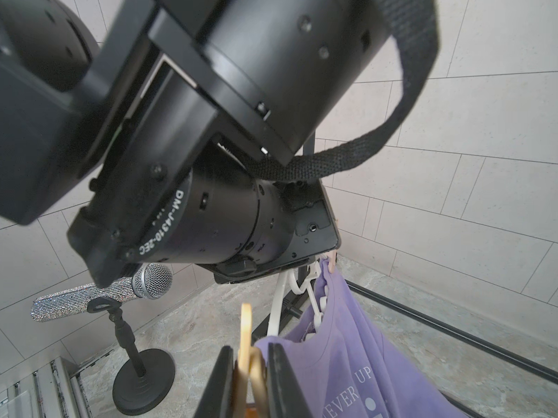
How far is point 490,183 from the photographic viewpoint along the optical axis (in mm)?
532

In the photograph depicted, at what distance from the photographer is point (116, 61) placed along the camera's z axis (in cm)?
6.0

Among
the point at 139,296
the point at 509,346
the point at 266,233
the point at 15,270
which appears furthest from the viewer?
the point at 509,346

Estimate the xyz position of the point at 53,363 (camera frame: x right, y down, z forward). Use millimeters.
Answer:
(-492, 314, 436)

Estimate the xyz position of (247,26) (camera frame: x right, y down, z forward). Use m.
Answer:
(-0.010, -0.049, 0.070)

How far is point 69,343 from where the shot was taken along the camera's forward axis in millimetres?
456

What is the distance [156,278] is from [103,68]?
31.5cm

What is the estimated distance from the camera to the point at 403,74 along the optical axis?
75 mm

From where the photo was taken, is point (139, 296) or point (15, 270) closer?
point (139, 296)

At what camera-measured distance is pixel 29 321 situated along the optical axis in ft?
1.290

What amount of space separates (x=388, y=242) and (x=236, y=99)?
2.332 feet

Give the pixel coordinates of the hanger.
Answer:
(282, 290)

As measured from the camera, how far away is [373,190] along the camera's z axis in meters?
0.679

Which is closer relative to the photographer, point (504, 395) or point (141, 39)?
point (141, 39)

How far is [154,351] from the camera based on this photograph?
1.523 ft

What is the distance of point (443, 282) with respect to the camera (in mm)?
641

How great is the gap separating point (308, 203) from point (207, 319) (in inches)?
19.84

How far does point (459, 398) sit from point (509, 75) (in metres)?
0.530
